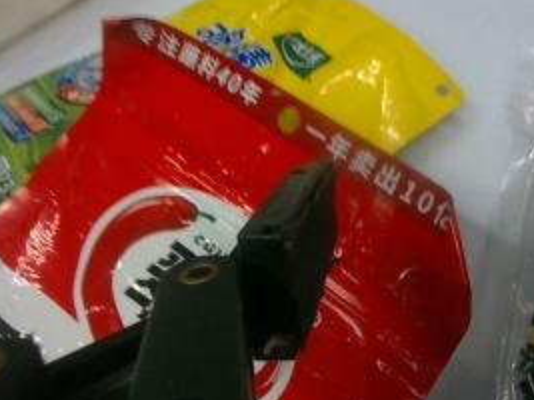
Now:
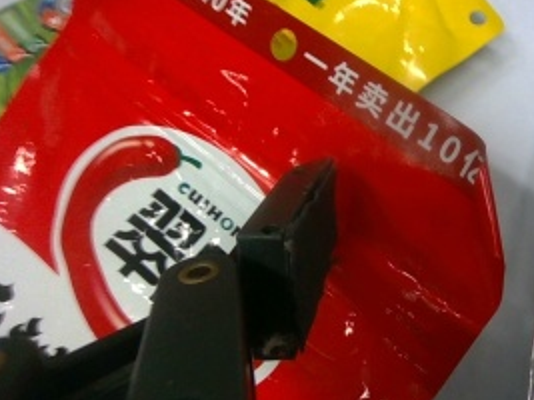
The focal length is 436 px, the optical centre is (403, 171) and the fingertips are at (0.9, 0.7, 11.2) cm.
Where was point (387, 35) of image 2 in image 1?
[366, 105]
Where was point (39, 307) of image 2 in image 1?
[58, 351]
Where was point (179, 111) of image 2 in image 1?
[195, 174]
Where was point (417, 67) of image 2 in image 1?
[393, 132]
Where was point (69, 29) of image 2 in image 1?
[95, 105]
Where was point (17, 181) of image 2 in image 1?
[41, 238]
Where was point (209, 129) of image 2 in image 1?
[222, 188]
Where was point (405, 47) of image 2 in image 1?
[382, 115]
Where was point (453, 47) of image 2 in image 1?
[422, 114]
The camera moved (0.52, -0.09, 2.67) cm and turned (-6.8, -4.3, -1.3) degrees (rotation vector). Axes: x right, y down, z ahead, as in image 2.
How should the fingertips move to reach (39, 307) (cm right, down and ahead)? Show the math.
Match in image 1: (58, 351)
Lens distortion: small
Without the rotation = (58, 351) rotated by (6.8, 4.3, 1.3) degrees = (117, 279)
Disparity in x = 117 - 39 = 78 px
Pixels from centre = 117 - 403 = -286 px
Depth = (focal length * move right - pixels from centre * move ahead) / disparity = (436 * 0.52 - (-286) * 2.67) / 78 = (226.72 - (-763.62)) / 78 = 990.34 / 78 = 12.7 cm
Right of the camera = (x - centre x) * depth / focal length = (39 - 403) * 12.7 / 436 = -10.6 cm
Down from the camera = (y - centre y) * depth / focal length = (307 - 171) * 12.7 / 436 = 4.0 cm
From the fingertips = (right, down, depth) - fingertips = (-10.6, 4.0, 12.7) - (0.9, 0.7, 11.2) = (-11.5, 3.3, 1.5) cm
Between the fingers? no
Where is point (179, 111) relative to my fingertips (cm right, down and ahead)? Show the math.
Match in image 1: (195, 174)
Lens distortion: small
Without the rotation = (195, 174) rotated by (6.8, 4.3, 1.3) degrees = (233, 119)
Disparity in x = 233 - 179 = 54 px
Pixels from centre = 233 - 403 = -170 px
Depth = (focal length * move right - pixels from centre * move ahead) / disparity = (436 * 0.52 - (-170) * 2.67) / 54 = (226.72 - (-453.9)) / 54 = 680.62 / 54 = 12.6 cm
Right of the camera = (x - centre x) * depth / focal length = (179 - 403) * 12.6 / 436 = -6.5 cm
Down from the camera = (y - centre y) * depth / focal length = (111 - 171) * 12.6 / 436 = -1.7 cm
From the fingertips = (right, down, depth) - fingertips = (-6.5, -1.7, 12.6) - (0.9, 0.7, 11.2) = (-7.4, -2.4, 1.4) cm
Between the fingers? no
